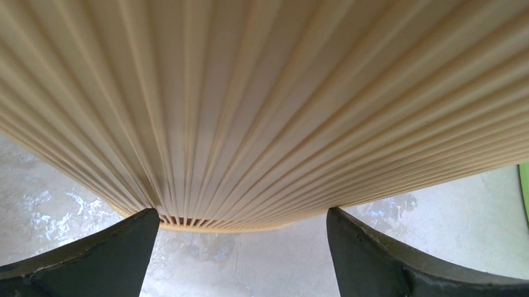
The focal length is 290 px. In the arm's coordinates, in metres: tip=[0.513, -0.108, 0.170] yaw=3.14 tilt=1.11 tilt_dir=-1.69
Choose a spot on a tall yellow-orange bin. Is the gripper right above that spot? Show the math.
Tall yellow-orange bin: pixel (250, 100)
Going straight down, the gripper lands at: (214, 224)
Gap right in the picture ≈ -0.017 m, after correcting for the viewing angle (in raw pixels, the point is right of the landing spot)
Gap up in the picture ≈ 0.013 m
Picture right, in the arm's axes = (cos(yaw), sin(yaw)) = (cos(3.14), sin(3.14)) = (-1.000, 0.002)
Picture up, in the arm's axes = (-sin(yaw), cos(yaw)) = (-0.002, -1.000)
Move = gap right × picture right + gap up × picture up = -0.017 × (-1.000, 0.002) + 0.013 × (-0.002, -1.000) = (0.017, -0.013) m
Target = tip + move = (0.513, -0.108) + (0.017, -0.013) = (0.530, -0.121) m
Length of the move = √(0.017² + (-0.013)²) = 0.021 m
Lined up (within 0.02 m)? 0.021 ≥ 0.02, so no
